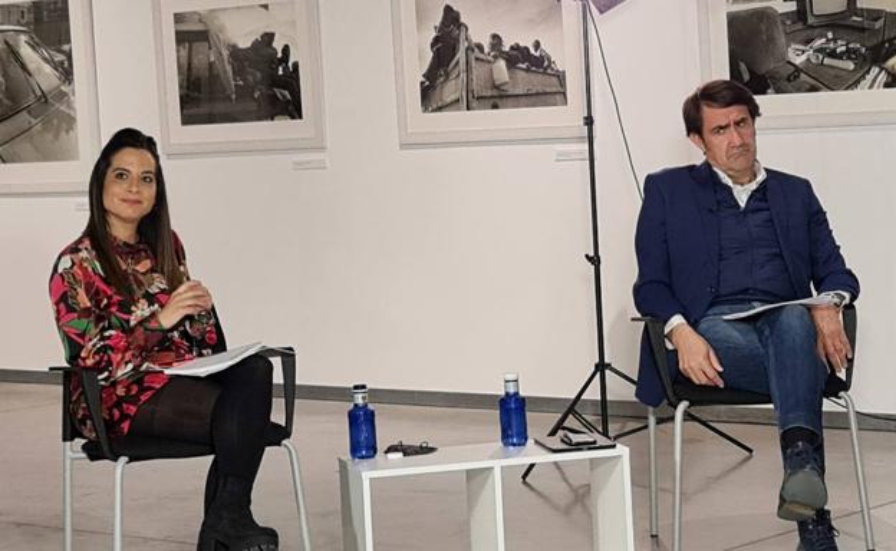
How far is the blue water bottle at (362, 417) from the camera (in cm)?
440.6
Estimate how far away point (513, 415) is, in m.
4.473
